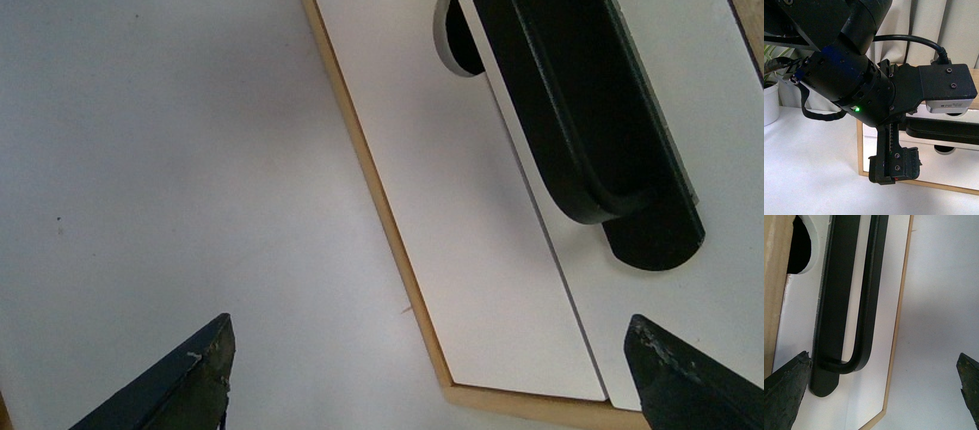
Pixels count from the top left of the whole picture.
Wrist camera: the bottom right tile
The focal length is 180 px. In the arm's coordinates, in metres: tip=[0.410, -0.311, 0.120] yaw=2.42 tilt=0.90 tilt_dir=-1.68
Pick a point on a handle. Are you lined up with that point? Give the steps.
Handle: pixel (866, 295)
Spot straight below the gripper: (942, 357)
Gap right in the image ≈ -0.010 m
Gap up in the image ≈ 0.039 m
Image right, in the arm's axes = (cos(yaw), sin(yaw)) = (cos(2.42), sin(2.42)) = (-0.751, 0.661)
Image up, in the arm's axes = (-sin(yaw), cos(yaw)) = (-0.661, -0.751)
Move = gap right × image right + gap up × image up = -0.010 × (-0.751, 0.661) + 0.039 × (-0.661, -0.751) = (-0.018, -0.036) m
Target = tip + move = (0.410, -0.311) + (-0.018, -0.036) = (0.392, -0.347) m
Distance to move = √((-0.018)² + (-0.036)²) = 0.040 m
Lined up (within 0.02 m)? 0.040 ≥ 0.02, so no
